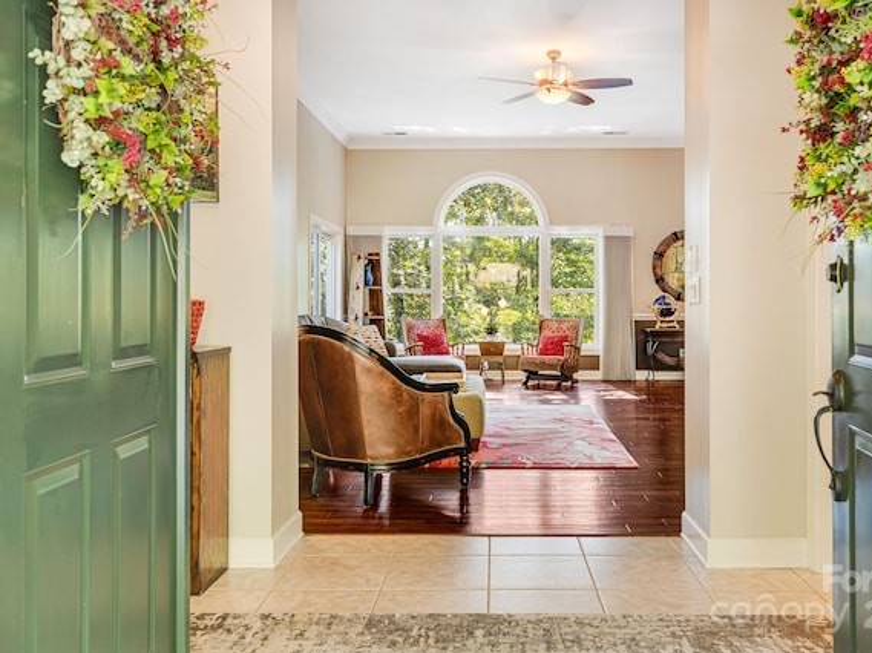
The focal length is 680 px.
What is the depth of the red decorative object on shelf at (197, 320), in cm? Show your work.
Endpoints: (195, 299), (193, 347)
Real size ≈ 19.9 cm
Apparent size = √((195 - 193)² + (347 - 299)²) = 48 px
Distance = focal length × real size / apparent size = 680 × 19.9 / 48 = 281.9 cm
